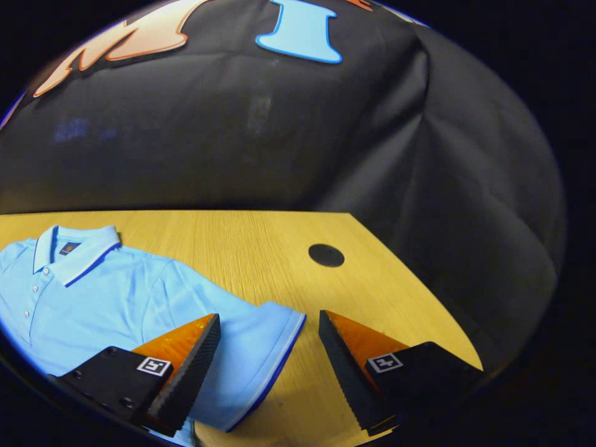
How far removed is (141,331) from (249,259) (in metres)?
0.161

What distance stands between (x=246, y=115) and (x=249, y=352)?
35.2cm

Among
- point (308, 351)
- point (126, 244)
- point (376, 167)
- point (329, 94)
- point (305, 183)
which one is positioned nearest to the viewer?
point (308, 351)

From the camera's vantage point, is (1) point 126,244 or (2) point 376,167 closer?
(1) point 126,244

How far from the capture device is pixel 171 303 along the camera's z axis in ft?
0.487

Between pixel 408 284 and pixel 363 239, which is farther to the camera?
pixel 363 239

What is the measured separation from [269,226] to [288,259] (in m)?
0.084

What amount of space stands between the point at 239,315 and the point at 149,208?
0.933 ft

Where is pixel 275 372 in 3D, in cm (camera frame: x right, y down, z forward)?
(-1.3, 13.5, 11.5)

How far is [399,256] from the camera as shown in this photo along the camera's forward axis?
2.048ft

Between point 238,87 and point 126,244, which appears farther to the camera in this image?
point 238,87

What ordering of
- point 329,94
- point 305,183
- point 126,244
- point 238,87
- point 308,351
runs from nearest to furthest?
point 308,351 < point 126,244 < point 238,87 < point 329,94 < point 305,183

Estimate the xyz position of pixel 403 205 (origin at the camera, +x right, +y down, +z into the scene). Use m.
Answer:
(0.337, -0.066, 0.561)

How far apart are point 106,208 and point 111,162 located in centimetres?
10.9

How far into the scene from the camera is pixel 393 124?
40.5 centimetres

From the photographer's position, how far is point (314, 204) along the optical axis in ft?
1.515

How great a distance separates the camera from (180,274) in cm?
18.4

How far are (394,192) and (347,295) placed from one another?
1.415ft

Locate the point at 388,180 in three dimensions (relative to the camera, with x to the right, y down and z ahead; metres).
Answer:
(0.257, -0.136, 0.502)

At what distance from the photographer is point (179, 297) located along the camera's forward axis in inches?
6.23

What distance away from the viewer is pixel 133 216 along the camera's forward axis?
25.0 centimetres

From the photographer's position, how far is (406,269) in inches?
11.29

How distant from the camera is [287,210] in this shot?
0.434 meters
